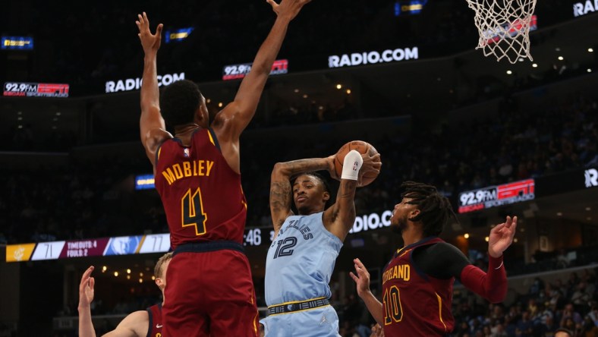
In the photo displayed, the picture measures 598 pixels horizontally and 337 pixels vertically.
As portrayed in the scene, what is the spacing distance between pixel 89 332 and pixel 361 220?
66.0 ft

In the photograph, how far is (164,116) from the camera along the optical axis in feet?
14.9

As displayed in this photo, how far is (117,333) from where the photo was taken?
5848 millimetres

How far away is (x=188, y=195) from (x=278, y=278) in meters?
1.67

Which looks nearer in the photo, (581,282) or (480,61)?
(581,282)

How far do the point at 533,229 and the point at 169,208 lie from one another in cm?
2335

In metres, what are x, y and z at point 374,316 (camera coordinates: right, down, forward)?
(0.56, 1.10, 6.21)

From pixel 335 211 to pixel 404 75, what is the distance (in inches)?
1059

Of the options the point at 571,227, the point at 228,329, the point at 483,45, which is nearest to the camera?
the point at 228,329

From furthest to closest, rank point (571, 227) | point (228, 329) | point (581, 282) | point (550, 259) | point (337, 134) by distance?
point (337, 134) → point (571, 227) → point (550, 259) → point (581, 282) → point (228, 329)

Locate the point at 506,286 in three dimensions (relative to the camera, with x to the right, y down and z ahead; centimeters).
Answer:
(121, 69, 488)

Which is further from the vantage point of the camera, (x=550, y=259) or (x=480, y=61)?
(x=480, y=61)

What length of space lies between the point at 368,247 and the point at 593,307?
14.8 meters

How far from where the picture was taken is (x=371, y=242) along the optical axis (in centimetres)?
2967

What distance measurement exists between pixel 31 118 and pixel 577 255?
83.0 ft

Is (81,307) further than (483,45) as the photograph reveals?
No

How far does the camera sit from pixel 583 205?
80.8 feet

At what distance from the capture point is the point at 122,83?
1339 inches

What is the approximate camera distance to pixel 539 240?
2633 centimetres

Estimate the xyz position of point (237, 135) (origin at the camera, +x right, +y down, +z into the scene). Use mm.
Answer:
(-329, -176, 4441)

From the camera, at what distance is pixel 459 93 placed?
31.8 meters

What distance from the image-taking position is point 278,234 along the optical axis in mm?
6203

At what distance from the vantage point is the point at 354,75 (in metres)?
32.8
